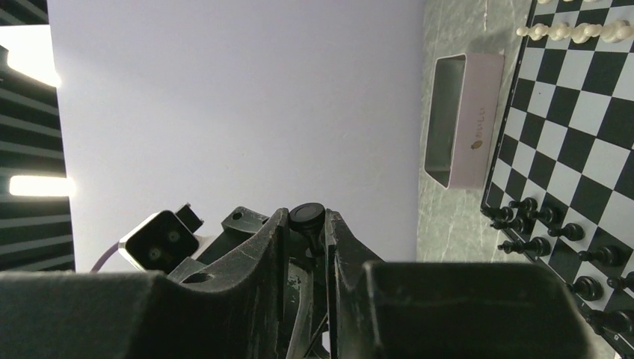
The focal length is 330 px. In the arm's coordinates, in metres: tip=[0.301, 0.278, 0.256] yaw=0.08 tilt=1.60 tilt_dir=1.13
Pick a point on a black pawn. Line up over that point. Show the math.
Black pawn: pixel (571, 231)
Going straight down, the gripper lands at: (310, 218)
Gap right in the image ≈ -0.056 m, after correcting for the viewing angle (in raw pixels, the point is right of the landing spot)
Gap up in the image ≈ 0.110 m, after correcting for the viewing angle (in raw pixels, the point is below the landing spot)
Image right, in the arm's axes = (cos(yaw), sin(yaw)) = (cos(0.08), sin(0.08)) = (0.997, 0.080)
Image up, in the arm's axes = (-sin(yaw), cos(yaw)) = (-0.080, 0.997)
Move = gap right * image right + gap up * image up = -0.056 * (0.997, 0.080) + 0.110 * (-0.080, 0.997) = (-0.065, 0.105) m
Goal = tip + move = (0.301, 0.278) + (-0.065, 0.105) = (0.236, 0.383) m
Distance to move = sqrt((-0.065)^2 + 0.105^2) = 0.123 m
Lined up before moving (within 0.02 m)? 0.123 >= 0.02, so no
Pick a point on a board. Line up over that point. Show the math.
Board: pixel (562, 162)
Going straight down, the gripper lands at: (310, 218)
Gap right in the image ≈ -0.007 m, after correcting for the viewing angle (in raw pixels, the point is right of the landing spot)
Gap up in the image ≈ 0.151 m
Image right, in the arm's axes = (cos(yaw), sin(yaw)) = (cos(0.08), sin(0.08)) = (0.997, 0.080)
Image up, in the arm's axes = (-sin(yaw), cos(yaw)) = (-0.080, 0.997)
Move = gap right * image right + gap up * image up = -0.007 * (0.997, 0.080) + 0.151 * (-0.080, 0.997) = (-0.019, 0.150) m
Goal = tip + move = (0.301, 0.278) + (-0.019, 0.150) = (0.282, 0.428) m
Distance to move = sqrt((-0.019)^2 + 0.150^2) = 0.151 m
Lined up before moving (within 0.02 m)? 0.151 >= 0.02, so no
